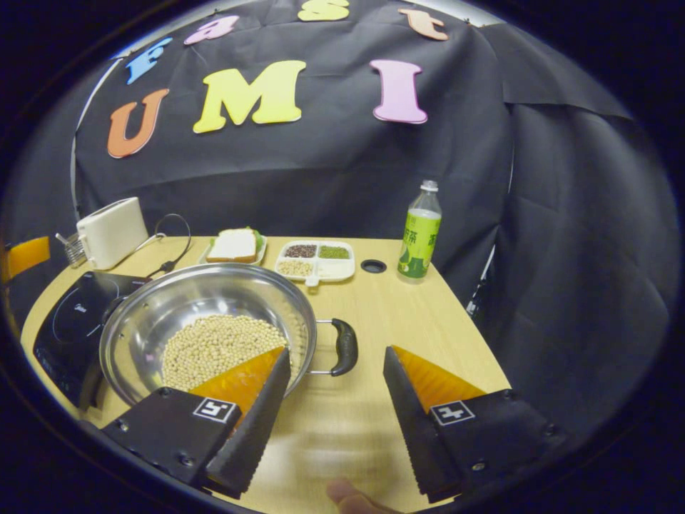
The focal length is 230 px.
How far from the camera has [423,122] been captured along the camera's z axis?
1.847 feet

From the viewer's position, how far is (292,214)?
70.0 centimetres

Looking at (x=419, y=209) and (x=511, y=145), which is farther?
(x=511, y=145)

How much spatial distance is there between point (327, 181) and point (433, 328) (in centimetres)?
54.6

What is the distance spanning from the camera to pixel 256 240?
50.8 cm

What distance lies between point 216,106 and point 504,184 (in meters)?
1.045

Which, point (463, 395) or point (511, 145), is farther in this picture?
point (511, 145)

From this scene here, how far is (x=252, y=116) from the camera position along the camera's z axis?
548mm

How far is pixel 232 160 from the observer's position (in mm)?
600

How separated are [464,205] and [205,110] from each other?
3.151 ft

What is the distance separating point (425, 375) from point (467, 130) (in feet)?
2.704

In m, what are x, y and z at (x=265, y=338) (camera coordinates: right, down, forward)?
(-0.097, 0.116, 0.258)

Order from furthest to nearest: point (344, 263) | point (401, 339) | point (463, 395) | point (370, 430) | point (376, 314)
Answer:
point (344, 263) > point (376, 314) > point (401, 339) > point (370, 430) > point (463, 395)

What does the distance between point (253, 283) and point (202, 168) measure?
58.0cm

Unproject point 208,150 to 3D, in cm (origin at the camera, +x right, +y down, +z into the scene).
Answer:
(-42.8, -39.3, 57.1)

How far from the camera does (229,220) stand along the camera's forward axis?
0.685 meters

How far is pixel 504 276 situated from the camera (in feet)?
2.227

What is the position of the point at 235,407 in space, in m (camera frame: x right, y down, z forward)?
(-0.042, 0.066, 0.063)

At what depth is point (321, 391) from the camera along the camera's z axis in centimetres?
21.4

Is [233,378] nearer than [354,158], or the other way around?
[233,378]

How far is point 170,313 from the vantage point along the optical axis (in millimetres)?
252

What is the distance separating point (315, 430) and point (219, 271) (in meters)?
0.266

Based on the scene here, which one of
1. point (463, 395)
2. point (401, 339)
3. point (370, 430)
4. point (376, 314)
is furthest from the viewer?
point (376, 314)
